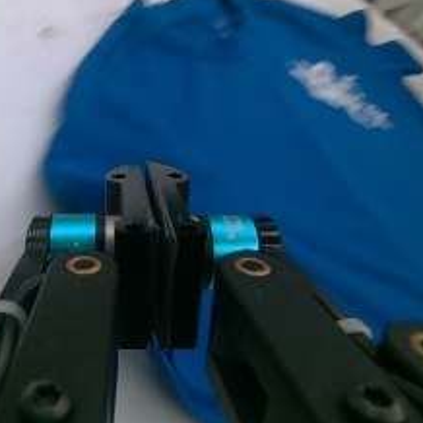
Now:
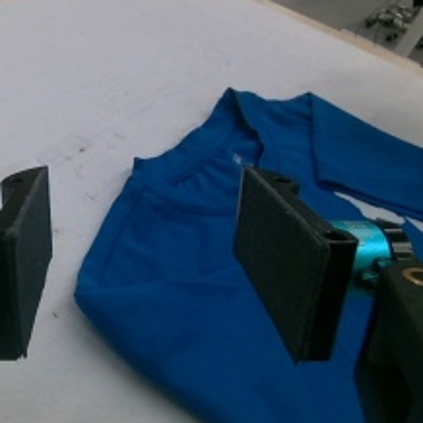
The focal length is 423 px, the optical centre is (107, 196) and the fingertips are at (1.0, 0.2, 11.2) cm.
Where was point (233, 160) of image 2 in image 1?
[216, 24]
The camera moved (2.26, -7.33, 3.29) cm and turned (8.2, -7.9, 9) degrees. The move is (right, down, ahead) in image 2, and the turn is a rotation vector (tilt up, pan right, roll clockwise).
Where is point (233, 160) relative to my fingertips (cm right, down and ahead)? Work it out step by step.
Match in image 1: (216, 24)
Lens distortion: small
Without the rotation = (216, 24) rotated by (-8.2, 7.9, -9) degrees = (250, 66)
Shift in y = 66 - 160 = -94 px
Pixels from centre = 66 - 196 = -130 px
Depth = (focal length * move down - pixels from centre * move ahead) / shift = (423 * (-7.33) - (-130) * 3.29) / (-94) = (-3100.59 - (-427.7)) / (-94) = -2672.89 / (-94) = 28.4 cm
Right of the camera = (x - centre x) * depth / focal length = (233 - 107) * 28.4 / 423 = 8.5 cm
Down from the camera = (y - centre y) * depth / focal length = (160 - 196) * 28.4 / 423 = -2.4 cm
Offset = (right, down, depth) - fingertips = (8.5, -2.4, 28.4) - (1.0, 0.2, 11.2) = (7.5, -2.6, 17.2) cm
If I closed now, would that point be between the fingertips? no
